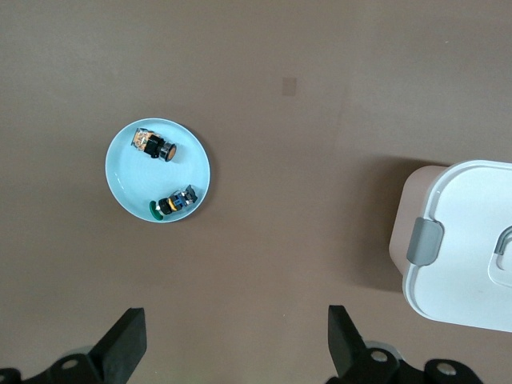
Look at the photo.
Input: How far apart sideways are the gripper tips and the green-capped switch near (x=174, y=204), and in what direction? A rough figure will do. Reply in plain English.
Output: Close to 135 millimetres left.
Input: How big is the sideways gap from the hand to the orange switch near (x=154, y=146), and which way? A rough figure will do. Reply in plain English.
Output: 163 millimetres left or so.
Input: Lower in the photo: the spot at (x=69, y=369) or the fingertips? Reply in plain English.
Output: In the photo, the spot at (x=69, y=369) appears lower than the fingertips.
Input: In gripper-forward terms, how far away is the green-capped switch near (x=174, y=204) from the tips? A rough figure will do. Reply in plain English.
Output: Roughly 370 millimetres.
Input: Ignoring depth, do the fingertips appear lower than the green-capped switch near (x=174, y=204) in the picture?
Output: Yes.
